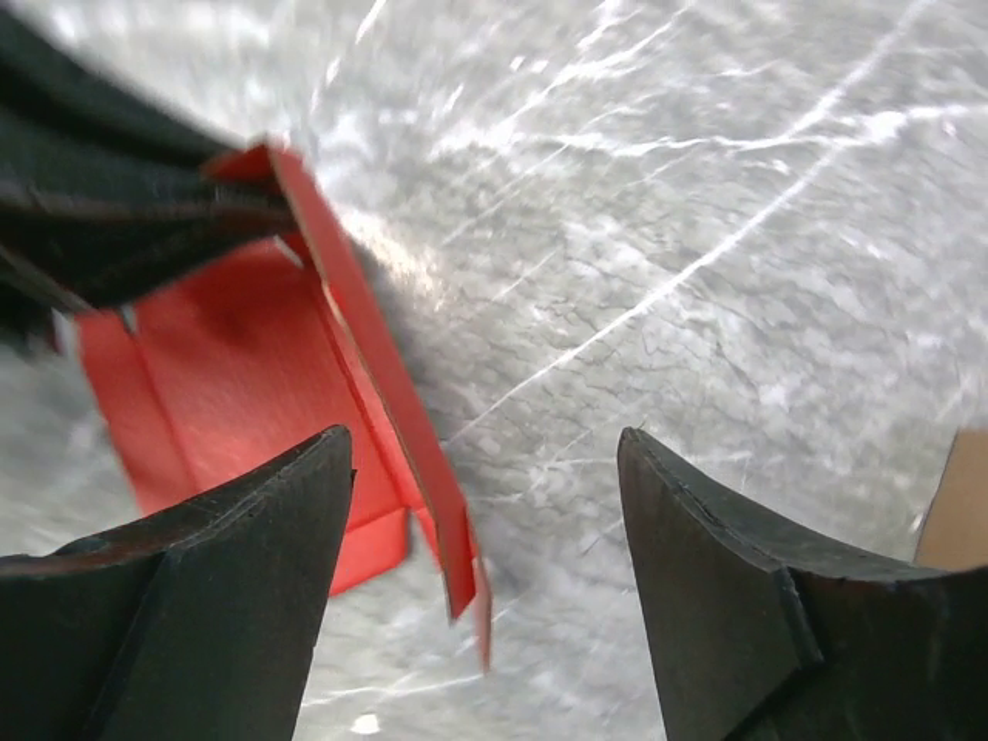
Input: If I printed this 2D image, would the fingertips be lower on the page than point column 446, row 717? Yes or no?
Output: No.
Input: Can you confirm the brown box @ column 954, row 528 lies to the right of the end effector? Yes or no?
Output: Yes
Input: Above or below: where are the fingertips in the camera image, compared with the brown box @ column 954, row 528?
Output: Above.
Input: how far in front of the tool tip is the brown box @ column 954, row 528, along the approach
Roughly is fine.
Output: Approx. 3 cm.
